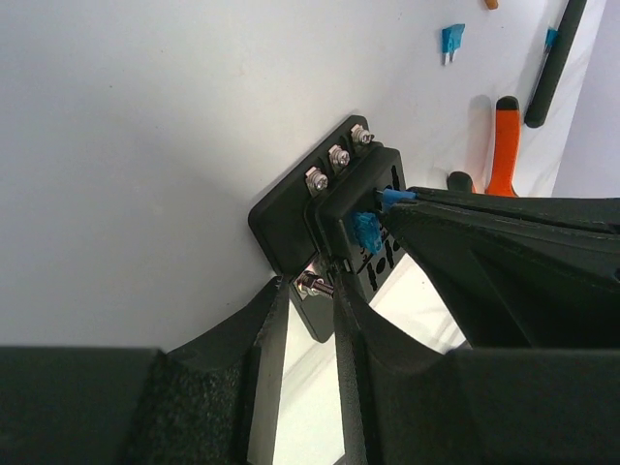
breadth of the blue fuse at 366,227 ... 10 mm
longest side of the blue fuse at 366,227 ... 16 mm
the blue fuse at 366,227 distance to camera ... 145 mm
